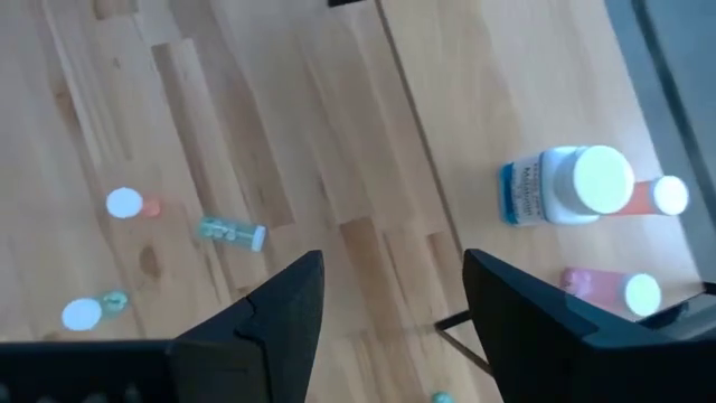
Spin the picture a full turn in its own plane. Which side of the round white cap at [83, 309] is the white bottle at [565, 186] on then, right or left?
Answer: right
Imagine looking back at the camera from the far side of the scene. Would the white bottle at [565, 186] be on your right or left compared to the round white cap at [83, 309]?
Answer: left
